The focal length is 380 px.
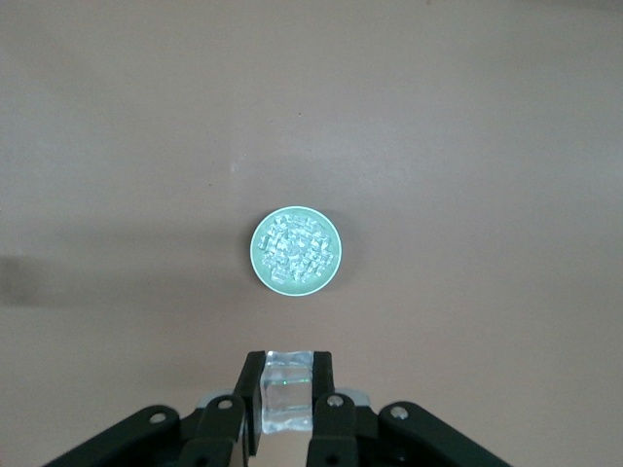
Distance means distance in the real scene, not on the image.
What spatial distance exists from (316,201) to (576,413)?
0.61m

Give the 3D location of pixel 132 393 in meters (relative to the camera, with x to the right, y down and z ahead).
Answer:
(-0.301, 0.264, 0.622)

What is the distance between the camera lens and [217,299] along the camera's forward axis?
611mm

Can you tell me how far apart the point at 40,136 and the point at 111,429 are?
617 mm

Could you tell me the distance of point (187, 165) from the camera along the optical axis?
58.3 centimetres

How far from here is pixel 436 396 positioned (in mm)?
658

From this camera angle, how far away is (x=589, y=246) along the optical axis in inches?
25.23

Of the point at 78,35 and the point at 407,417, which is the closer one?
the point at 407,417

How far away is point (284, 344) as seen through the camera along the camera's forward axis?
0.63 meters

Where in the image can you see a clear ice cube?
(286, 395)

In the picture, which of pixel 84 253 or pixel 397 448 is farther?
pixel 84 253

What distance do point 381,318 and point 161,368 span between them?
1.229ft

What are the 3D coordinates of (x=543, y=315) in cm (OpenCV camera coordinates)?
(40.1, 14.1, 65.1)

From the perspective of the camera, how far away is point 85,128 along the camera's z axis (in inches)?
22.32

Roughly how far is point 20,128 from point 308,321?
1.742 feet

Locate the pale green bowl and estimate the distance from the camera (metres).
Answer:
(257, 255), 0.572 metres

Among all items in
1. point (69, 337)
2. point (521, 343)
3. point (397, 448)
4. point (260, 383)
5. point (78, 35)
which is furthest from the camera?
point (521, 343)

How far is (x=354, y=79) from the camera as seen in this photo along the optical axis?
0.58m

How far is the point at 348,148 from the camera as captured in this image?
59.5 cm
